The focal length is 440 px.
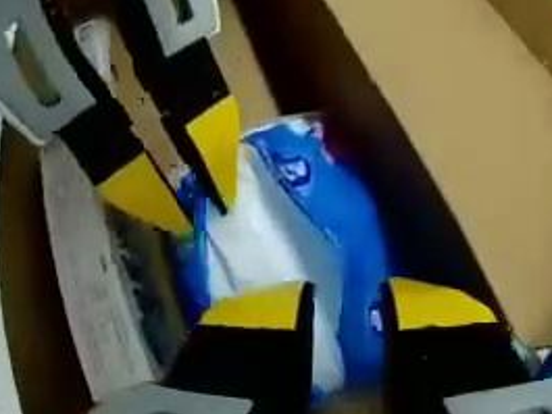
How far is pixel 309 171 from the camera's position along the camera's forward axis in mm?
176

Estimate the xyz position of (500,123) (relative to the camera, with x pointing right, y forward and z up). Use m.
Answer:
(0.094, 0.165, 0.032)

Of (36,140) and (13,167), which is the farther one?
(13,167)

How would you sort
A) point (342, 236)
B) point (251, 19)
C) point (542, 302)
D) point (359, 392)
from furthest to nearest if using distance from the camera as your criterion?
point (251, 19) → point (342, 236) → point (359, 392) → point (542, 302)

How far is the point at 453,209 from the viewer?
4.96 inches

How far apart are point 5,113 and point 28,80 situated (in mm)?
12

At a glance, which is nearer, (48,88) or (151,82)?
(48,88)

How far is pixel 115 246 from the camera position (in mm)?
171

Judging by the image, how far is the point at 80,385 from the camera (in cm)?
15.7

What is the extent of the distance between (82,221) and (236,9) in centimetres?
19.8

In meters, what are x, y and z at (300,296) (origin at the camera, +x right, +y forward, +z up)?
(0.006, 0.110, -0.023)

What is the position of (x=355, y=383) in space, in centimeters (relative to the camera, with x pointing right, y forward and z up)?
(2.4, 14.3, -6.3)

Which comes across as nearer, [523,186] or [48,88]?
[48,88]

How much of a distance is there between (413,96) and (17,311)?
0.553 feet

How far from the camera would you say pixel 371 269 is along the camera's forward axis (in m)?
0.156

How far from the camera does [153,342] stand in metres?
0.160

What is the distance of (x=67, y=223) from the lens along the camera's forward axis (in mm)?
170

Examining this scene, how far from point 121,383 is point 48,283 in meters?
0.055

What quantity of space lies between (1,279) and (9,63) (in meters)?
0.079

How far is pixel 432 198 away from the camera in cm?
13.4

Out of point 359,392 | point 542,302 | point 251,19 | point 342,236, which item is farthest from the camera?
point 251,19

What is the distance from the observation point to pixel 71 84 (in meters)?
0.118

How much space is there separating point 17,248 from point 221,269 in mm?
83
